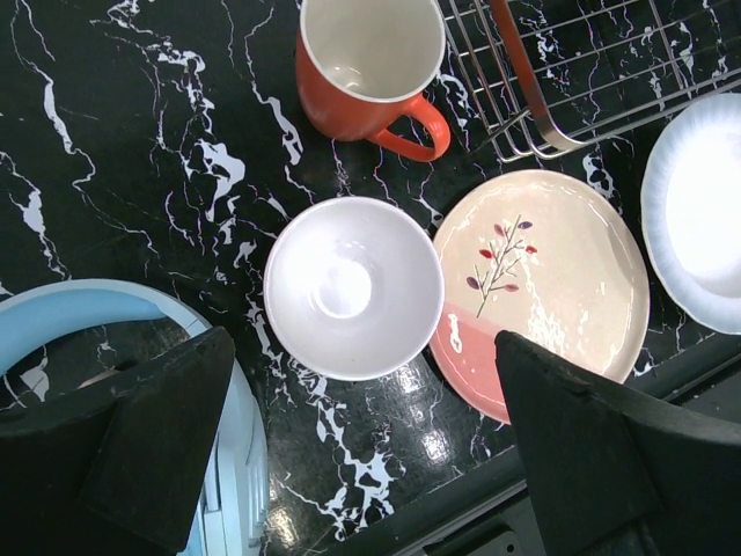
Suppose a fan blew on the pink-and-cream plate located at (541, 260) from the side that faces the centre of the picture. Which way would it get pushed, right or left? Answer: right
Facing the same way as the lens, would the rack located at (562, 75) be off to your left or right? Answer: right
